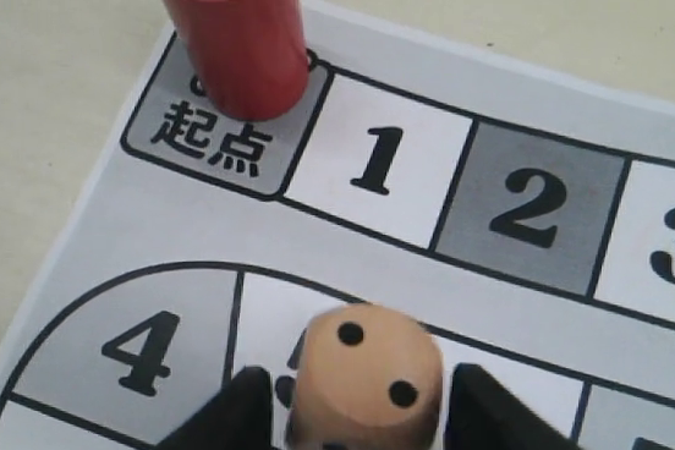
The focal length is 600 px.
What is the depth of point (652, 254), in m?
0.172
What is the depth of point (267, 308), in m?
0.170
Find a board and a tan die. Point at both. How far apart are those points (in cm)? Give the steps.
Board: at (527, 208), depth ≈ 17.7 cm
Tan die: at (365, 385), depth ≈ 10.6 cm
Gap in the image plane ≈ 6.3 cm
Depth gap = 17.7 − 10.6 = 7.1 cm
Straight-line distance = √(gap in the image plane² + depth gap²) = √(6.3² + 7.1²) = 9.5 cm
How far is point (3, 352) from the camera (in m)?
0.169
